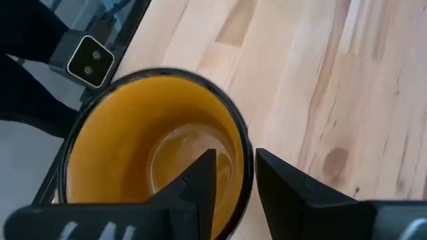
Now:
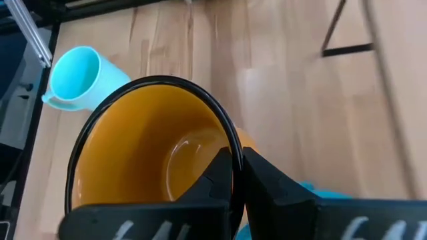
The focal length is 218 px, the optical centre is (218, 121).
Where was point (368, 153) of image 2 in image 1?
out of view
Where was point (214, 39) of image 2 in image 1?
out of view
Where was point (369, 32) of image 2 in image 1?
out of view
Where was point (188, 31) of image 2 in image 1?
out of view
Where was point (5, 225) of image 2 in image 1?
[110, 57]
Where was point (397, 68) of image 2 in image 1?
out of view
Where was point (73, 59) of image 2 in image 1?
out of view
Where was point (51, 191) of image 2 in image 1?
[180, 37]
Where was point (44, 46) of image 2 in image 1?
out of view
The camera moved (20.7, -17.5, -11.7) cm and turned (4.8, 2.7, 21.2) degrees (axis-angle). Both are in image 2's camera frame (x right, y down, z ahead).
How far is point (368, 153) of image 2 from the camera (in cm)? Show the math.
In image 1: out of view, so can't triangulate
Estimated depth ≈ 27.5 cm
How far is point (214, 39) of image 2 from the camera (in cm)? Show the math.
In image 1: out of view, so can't triangulate
Estimated depth ≈ 37.5 cm
